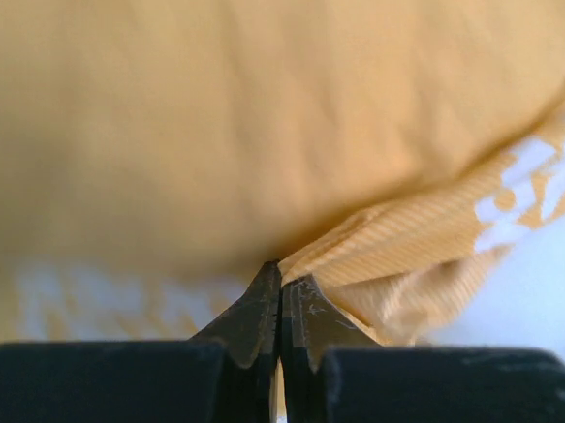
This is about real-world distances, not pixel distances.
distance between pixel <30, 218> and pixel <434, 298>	6 inches
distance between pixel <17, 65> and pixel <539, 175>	7 inches
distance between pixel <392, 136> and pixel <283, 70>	2 inches
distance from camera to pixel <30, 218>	6 inches
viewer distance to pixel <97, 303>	6 inches
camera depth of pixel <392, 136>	6 inches
